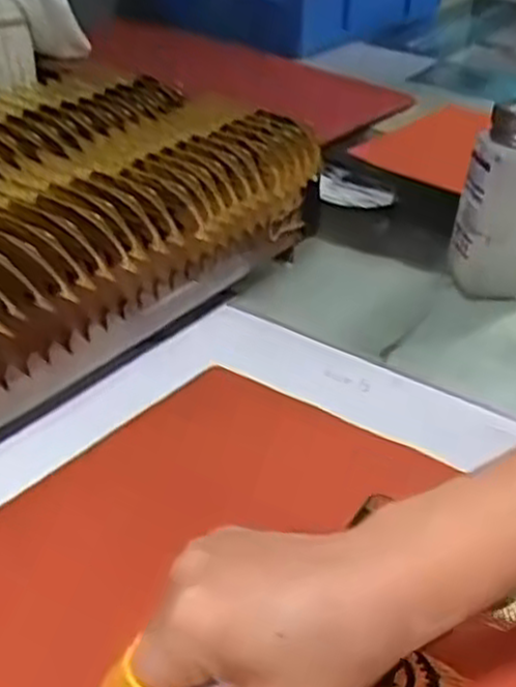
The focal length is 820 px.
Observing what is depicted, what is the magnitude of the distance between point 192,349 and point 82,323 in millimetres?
99

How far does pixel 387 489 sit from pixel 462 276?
0.253 meters

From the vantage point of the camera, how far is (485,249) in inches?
22.67

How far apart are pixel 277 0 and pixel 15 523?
814mm

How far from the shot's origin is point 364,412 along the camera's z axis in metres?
0.472

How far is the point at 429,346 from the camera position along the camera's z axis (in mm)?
536

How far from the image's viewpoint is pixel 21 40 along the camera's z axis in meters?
0.879

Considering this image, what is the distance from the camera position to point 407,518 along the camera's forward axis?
27.3 centimetres

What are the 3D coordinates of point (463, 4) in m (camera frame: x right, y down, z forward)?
(0.350, -0.565, 1.451)

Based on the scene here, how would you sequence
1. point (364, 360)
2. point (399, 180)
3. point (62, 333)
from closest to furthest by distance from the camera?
point (62, 333), point (364, 360), point (399, 180)

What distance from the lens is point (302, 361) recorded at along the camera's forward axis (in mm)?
511

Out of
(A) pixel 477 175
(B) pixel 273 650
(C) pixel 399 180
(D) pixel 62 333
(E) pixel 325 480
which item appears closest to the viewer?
(B) pixel 273 650

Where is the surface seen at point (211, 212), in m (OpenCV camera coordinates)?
(-0.026, -0.075, 0.503)

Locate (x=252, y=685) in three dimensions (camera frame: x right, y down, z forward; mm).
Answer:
(-2, 106, 244)

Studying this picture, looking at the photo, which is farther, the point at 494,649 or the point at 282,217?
the point at 282,217

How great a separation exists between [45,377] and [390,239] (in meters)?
0.360

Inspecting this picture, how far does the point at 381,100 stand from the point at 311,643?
29.82 inches

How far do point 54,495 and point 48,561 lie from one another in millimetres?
39

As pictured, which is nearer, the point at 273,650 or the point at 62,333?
the point at 273,650

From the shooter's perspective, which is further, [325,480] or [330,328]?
[330,328]

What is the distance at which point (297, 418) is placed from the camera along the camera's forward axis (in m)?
0.438

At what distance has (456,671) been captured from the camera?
0.300m

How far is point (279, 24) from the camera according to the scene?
105.3 centimetres
